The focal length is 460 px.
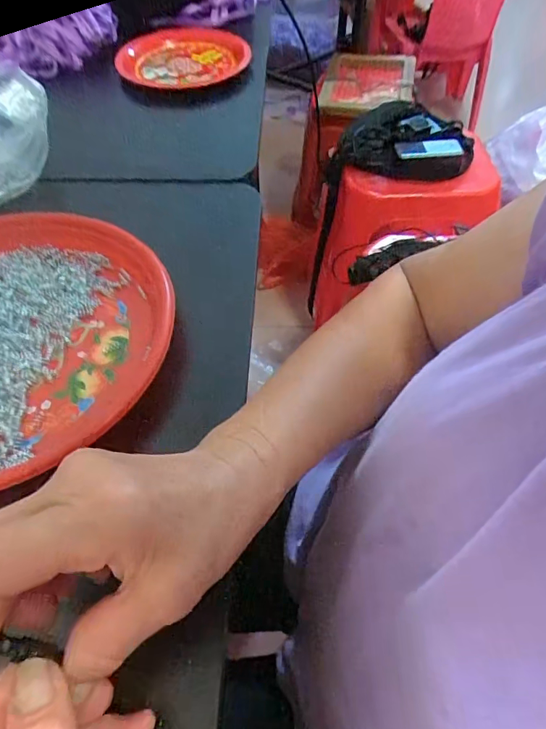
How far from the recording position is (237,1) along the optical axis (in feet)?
1.970

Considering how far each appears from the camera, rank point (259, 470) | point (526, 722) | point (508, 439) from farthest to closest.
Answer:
point (259, 470) → point (508, 439) → point (526, 722)

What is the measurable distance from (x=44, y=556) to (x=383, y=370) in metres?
0.221

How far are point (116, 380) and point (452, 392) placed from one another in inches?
8.54

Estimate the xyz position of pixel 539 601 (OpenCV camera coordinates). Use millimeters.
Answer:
(94, 84, 161)

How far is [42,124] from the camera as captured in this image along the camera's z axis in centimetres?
42.2

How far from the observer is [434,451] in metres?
0.216

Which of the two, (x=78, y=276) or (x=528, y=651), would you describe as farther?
(x=78, y=276)

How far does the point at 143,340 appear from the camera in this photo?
0.332 meters

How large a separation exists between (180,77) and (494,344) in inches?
21.16

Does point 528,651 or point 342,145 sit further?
point 342,145

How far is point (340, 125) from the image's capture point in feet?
3.471

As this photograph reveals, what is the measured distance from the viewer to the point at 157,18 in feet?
2.317

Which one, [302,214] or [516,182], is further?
[516,182]

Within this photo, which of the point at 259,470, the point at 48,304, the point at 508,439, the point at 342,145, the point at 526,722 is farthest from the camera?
the point at 342,145

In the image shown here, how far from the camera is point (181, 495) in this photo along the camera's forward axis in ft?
0.611

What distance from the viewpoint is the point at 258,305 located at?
56.68 inches

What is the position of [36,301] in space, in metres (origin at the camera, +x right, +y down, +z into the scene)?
(-0.180, -0.048, 0.349)

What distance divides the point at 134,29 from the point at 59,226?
23.37 inches

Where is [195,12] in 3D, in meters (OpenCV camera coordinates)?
(-0.107, -0.488, 0.635)

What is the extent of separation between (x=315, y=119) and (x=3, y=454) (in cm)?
99.5

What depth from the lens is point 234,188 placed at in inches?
17.54

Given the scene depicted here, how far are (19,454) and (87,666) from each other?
14.8 cm
